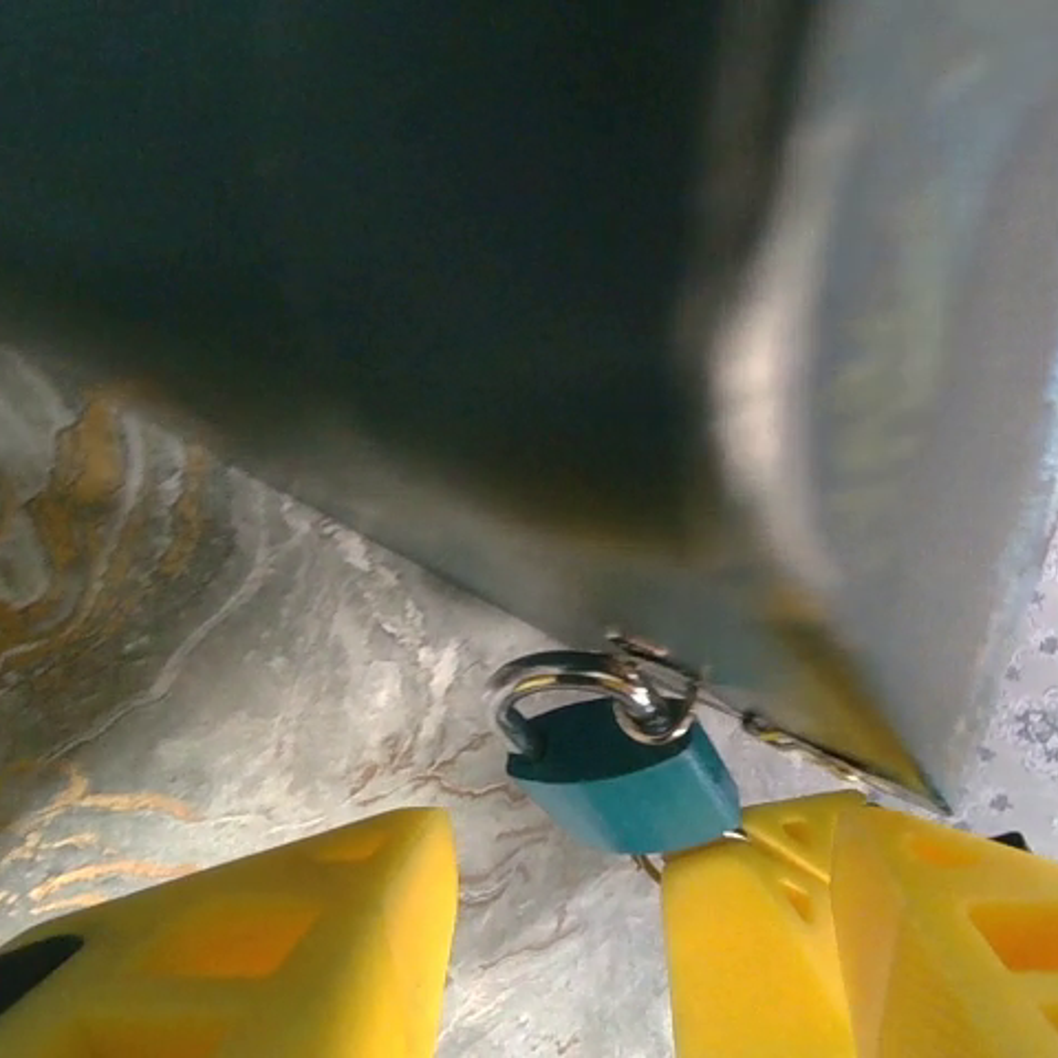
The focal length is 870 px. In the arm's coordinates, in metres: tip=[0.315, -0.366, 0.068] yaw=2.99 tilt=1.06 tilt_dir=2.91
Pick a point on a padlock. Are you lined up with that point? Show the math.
Padlock: pixel (620, 772)
Where the gripper would land, going straight down: (313, 704)
Offset right in the image ≈ 0.014 m
Offset up in the image ≈ -0.005 m
Image right, in the arm's axes = (cos(yaw), sin(yaw)) = (cos(2.99), sin(2.99)) = (-0.989, 0.151)
Image up, in the arm's axes = (-sin(yaw), cos(yaw)) = (-0.151, -0.989)
Move = offset right × image right + offset up × image up = 0.014 × (-0.989, 0.151) + (-0.005) × (-0.151, -0.989) = (-0.013, 0.007) m
New position = tip + move = (0.315, -0.366) + (-0.013, 0.007) = (0.302, -0.359) m
Distance to move = √((-0.013)² + 0.007²) = 0.015 m
Lined up (within 0.02 m)? 0.015 < 0.02, so yes
